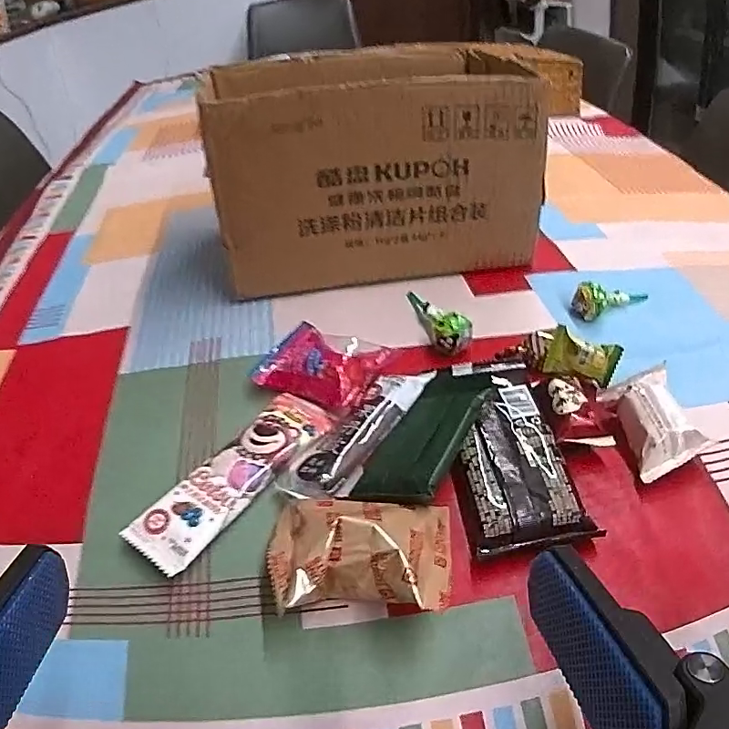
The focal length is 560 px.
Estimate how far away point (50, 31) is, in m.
1.680
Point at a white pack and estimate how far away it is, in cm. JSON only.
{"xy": [654, 421], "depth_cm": 24.9}
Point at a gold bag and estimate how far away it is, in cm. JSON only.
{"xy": [356, 567], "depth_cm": 21.2}
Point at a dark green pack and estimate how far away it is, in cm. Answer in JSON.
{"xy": [422, 437], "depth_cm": 26.4}
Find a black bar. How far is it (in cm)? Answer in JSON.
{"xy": [522, 476], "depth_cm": 24.9}
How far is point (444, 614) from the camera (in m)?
0.219
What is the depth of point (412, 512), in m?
0.228
